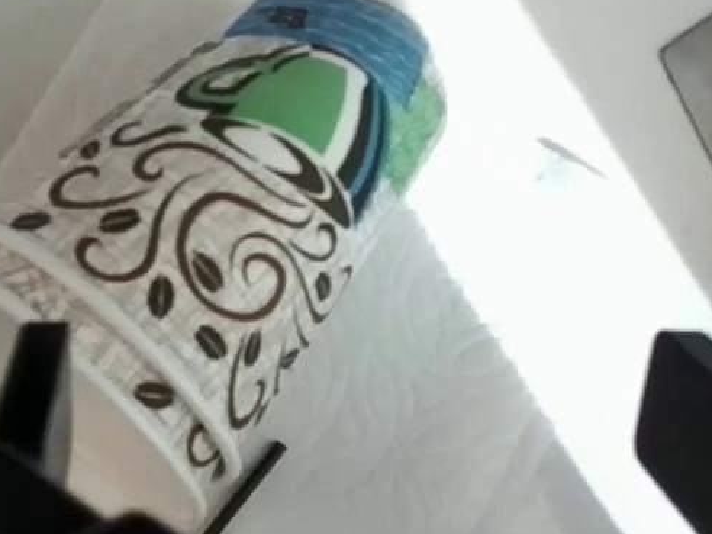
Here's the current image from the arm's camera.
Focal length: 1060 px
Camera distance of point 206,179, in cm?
22.4 cm
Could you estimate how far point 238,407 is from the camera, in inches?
8.8 in
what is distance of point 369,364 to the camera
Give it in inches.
12.7 in
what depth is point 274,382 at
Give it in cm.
23.6 cm
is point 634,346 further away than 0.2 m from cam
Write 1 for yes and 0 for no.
1
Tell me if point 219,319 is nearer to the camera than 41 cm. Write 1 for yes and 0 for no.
1
